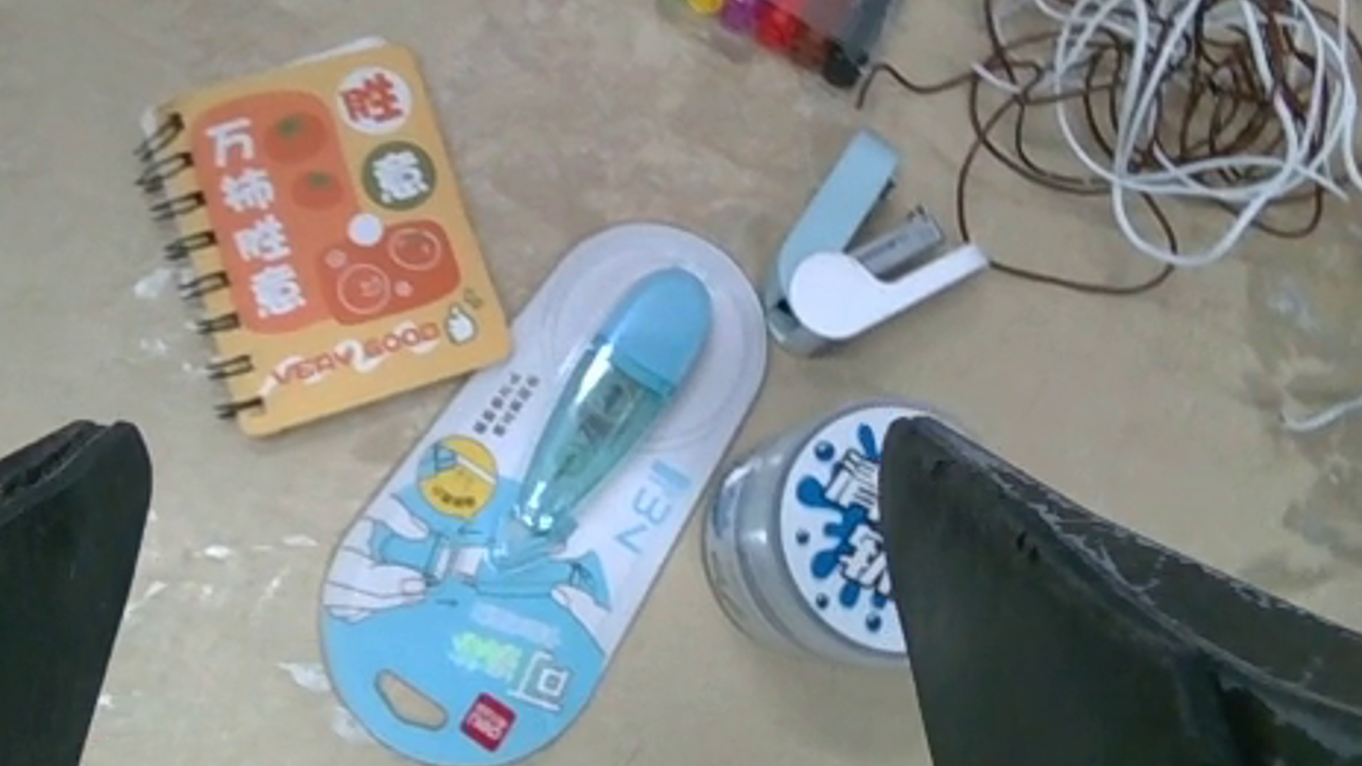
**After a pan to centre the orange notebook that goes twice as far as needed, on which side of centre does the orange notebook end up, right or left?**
right

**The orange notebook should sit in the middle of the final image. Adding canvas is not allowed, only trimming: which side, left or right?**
right

